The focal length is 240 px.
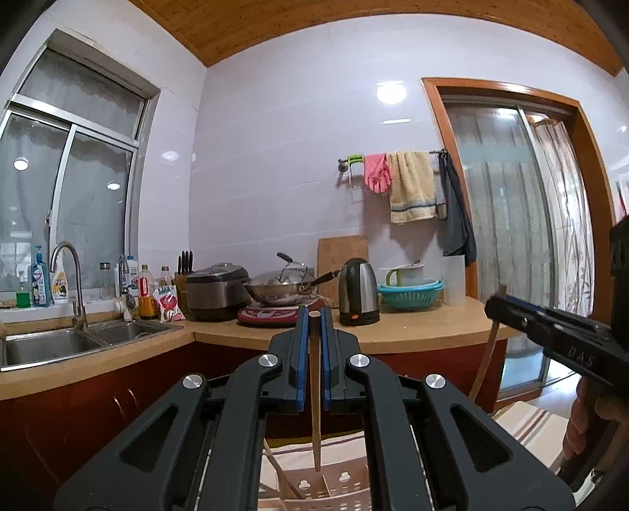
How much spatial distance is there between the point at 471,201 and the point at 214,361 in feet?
5.369

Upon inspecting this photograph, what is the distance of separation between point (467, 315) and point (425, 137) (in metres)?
0.947

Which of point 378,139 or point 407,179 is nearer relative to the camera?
point 407,179

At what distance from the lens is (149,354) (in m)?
0.587

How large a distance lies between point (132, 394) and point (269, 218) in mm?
1122

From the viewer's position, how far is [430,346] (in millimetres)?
575

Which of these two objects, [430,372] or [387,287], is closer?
[430,372]

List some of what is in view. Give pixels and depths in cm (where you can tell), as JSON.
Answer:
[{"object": "pale wooden chopstick", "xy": [315, 392]}, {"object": "kettle", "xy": [358, 293], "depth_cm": 79.7}, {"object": "white perforated utensil holder", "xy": [333, 487]}, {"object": "counter", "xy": [412, 326], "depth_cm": 70.4}]

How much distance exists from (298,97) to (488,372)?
1714 millimetres

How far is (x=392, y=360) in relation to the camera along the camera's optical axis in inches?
24.10

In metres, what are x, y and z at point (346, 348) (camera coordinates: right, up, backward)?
(0.012, -0.036, -0.088)

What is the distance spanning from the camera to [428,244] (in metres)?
1.113

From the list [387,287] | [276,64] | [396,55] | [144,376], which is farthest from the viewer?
[276,64]

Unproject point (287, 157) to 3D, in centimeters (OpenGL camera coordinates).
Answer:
(-16.5, 56.6, -134.4)

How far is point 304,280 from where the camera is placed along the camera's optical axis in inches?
37.00

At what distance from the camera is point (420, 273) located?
95.9 cm

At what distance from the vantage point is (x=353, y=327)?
31.15 inches

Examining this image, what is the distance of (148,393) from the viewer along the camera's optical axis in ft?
1.782
